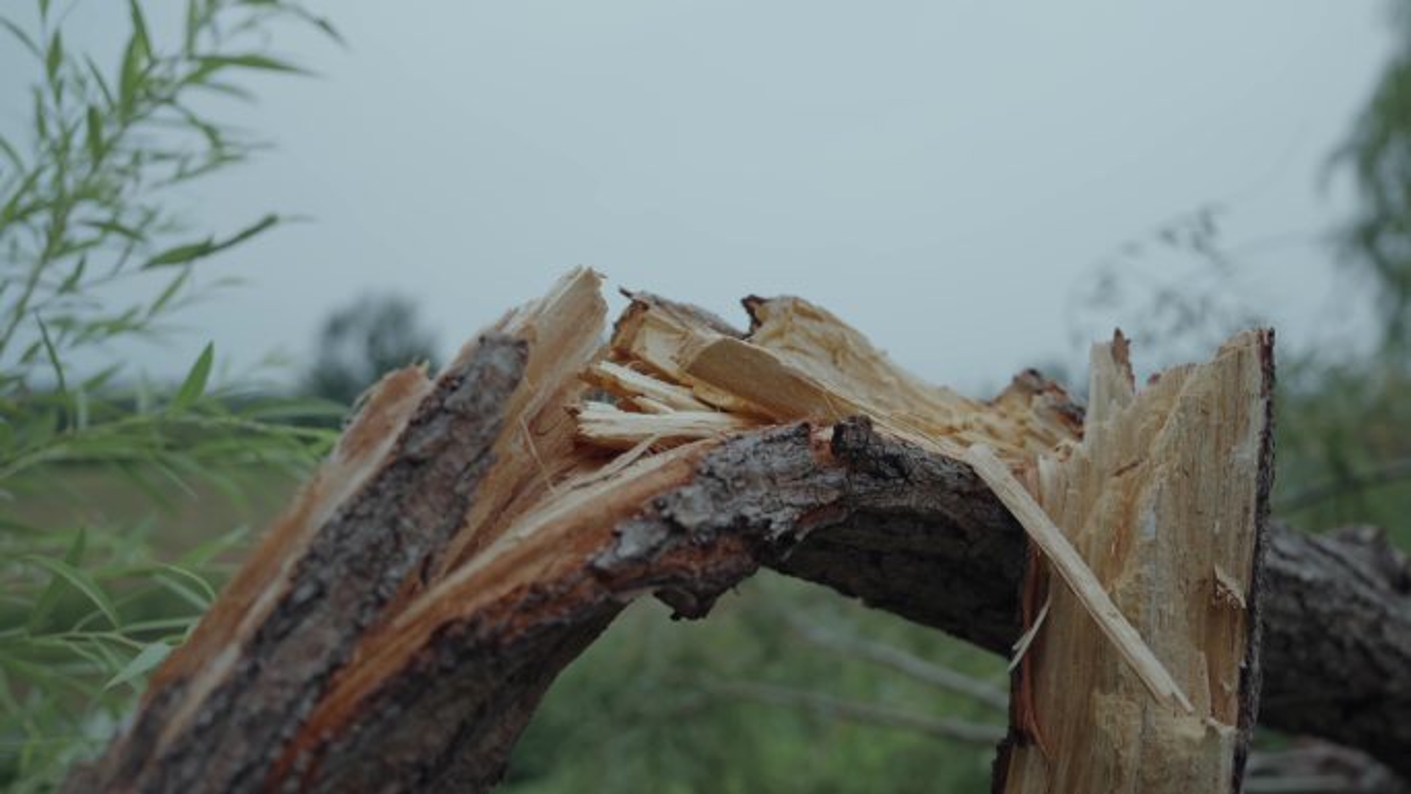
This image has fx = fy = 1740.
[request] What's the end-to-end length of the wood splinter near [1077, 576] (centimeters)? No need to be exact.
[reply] about 22 cm
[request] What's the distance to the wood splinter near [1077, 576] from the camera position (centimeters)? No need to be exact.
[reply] about 112 cm
